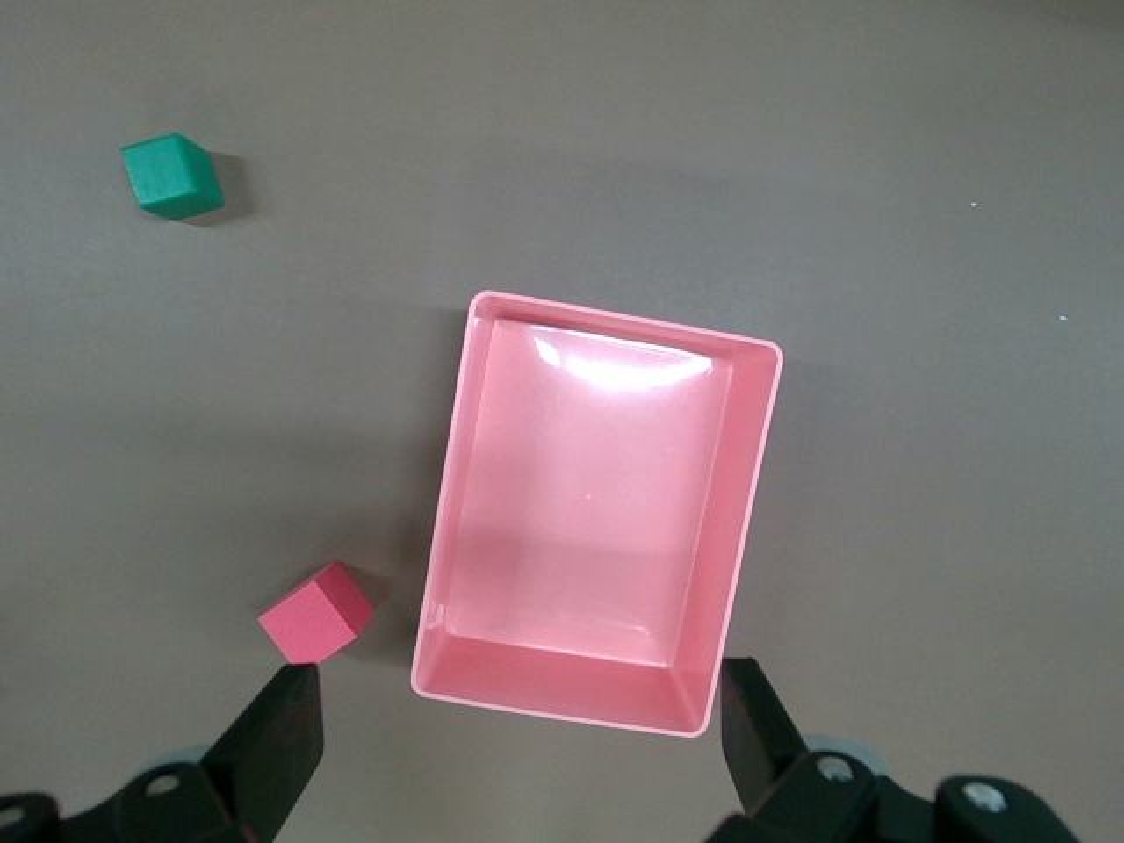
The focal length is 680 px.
1. In terms of width, is the green cube at pixel x=169, y=167 larger than 0.1 m? Reply YES or NO.
NO
2. To put the green cube at pixel x=169, y=167 where the pink bin at pixel x=606, y=438 is, should it go right or left in the photo?
right
3. Within the camera frame, is the pink bin at pixel x=606, y=438 situated up or down from the green cube at pixel x=169, y=167?
down
